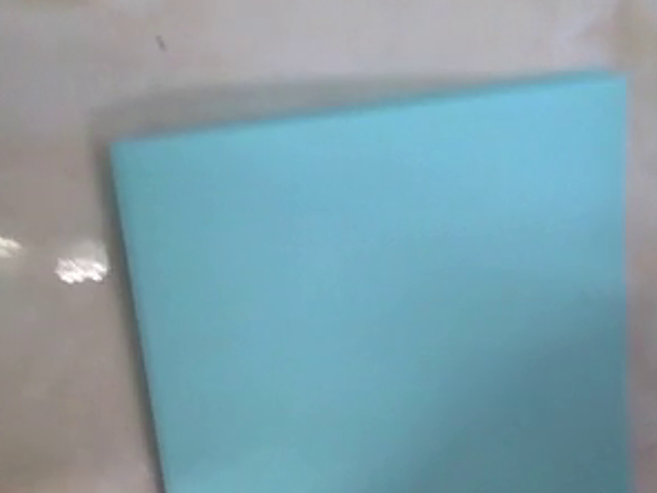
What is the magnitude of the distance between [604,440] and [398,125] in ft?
0.253

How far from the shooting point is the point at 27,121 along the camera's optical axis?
4.08 inches

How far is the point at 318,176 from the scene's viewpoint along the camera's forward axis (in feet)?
0.417

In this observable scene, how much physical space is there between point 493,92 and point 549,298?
37 mm

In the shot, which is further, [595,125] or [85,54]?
[595,125]

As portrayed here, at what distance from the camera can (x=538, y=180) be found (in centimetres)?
15.2

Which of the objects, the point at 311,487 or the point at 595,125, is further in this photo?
the point at 595,125

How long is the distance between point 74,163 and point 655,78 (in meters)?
0.109

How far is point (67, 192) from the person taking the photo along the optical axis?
107 millimetres

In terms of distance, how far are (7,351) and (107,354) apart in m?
0.013

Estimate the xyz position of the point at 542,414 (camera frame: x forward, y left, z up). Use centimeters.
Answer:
(15.8, -3.8, -3.0)

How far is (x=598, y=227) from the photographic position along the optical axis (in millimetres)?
161

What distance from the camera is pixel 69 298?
108mm

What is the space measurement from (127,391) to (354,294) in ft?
0.124

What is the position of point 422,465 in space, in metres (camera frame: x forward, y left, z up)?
(0.143, -0.016, -0.036)

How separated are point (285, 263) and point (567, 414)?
0.222 feet

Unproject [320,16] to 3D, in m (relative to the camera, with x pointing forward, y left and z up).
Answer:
(0.126, 0.001, 0.031)

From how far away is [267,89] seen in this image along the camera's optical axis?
122 millimetres

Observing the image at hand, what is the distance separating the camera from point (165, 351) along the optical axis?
0.379 feet

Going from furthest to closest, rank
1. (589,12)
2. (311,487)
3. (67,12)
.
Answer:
1. (589,12)
2. (311,487)
3. (67,12)

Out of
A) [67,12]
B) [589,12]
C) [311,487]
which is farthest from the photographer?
[589,12]

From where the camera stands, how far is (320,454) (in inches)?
5.16
